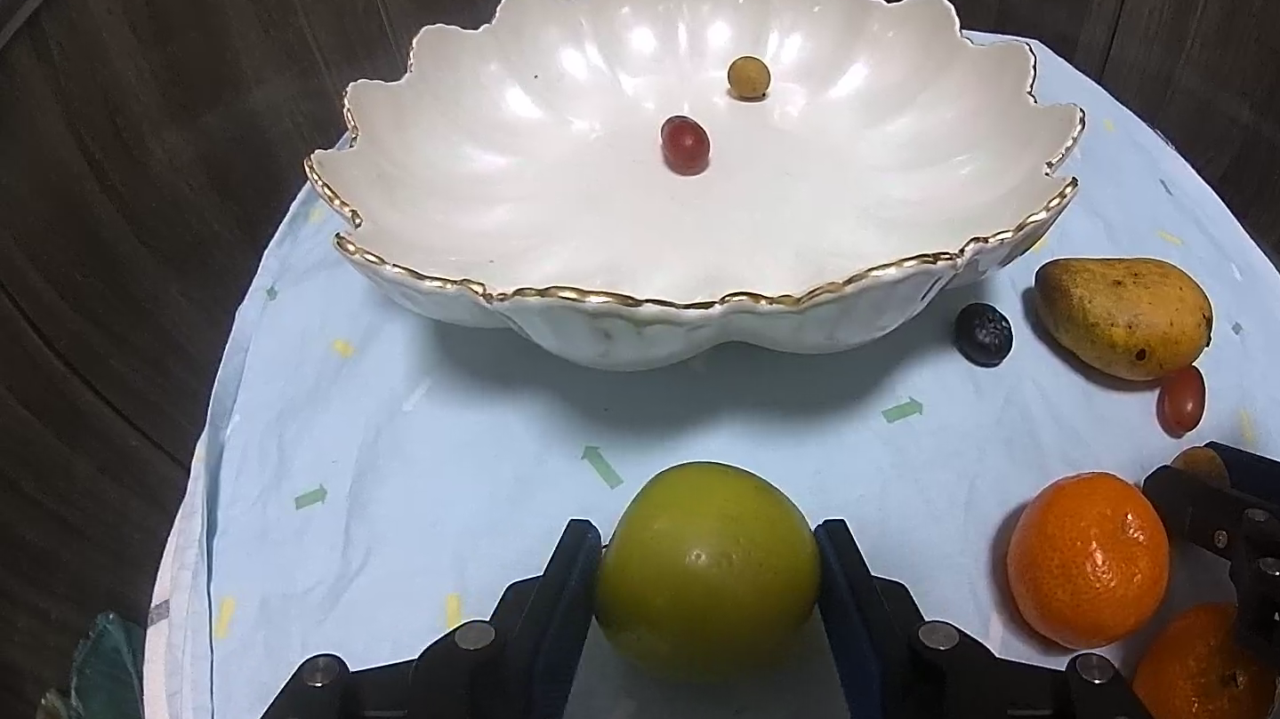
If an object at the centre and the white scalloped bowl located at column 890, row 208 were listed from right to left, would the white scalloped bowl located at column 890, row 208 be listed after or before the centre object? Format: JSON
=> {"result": "before"}
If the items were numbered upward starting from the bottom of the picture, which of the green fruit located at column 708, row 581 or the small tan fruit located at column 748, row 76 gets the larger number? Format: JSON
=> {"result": "the small tan fruit"}
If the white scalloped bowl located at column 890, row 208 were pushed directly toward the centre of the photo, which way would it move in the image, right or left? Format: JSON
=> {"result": "left"}
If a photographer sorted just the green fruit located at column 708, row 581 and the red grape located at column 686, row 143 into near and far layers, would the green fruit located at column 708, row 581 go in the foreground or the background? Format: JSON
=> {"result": "the foreground"}
